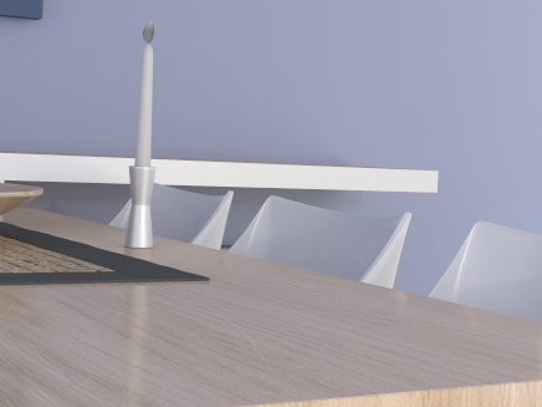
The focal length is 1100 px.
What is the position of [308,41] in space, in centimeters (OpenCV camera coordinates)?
(12, -50, 341)

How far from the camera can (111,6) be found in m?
3.09

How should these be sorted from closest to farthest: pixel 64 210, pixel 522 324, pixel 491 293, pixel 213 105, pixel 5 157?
pixel 522 324
pixel 491 293
pixel 5 157
pixel 64 210
pixel 213 105

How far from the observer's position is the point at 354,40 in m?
3.50

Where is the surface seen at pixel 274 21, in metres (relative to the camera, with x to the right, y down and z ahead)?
(0.01, -0.55, 3.35)

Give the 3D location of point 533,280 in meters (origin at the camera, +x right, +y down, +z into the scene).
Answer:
(0.35, 0.10, 1.48)

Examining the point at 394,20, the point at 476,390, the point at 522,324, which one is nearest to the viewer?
the point at 476,390

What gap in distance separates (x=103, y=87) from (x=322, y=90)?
725mm

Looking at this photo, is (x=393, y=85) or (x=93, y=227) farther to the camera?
(x=393, y=85)

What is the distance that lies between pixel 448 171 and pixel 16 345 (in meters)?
2.98

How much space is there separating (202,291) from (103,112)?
196 centimetres

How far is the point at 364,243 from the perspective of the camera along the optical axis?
1.86m

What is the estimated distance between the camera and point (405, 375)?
31.6 inches

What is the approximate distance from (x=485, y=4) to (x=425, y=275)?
952mm

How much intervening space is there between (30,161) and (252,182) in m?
0.58

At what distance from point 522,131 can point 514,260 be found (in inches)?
96.8

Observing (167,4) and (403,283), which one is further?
(403,283)

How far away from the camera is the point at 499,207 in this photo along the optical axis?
12.6 ft

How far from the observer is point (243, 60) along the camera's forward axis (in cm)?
330

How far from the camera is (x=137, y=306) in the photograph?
1077 millimetres

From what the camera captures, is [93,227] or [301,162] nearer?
[93,227]

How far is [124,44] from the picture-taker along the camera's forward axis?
311cm

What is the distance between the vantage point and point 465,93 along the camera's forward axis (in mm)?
3734
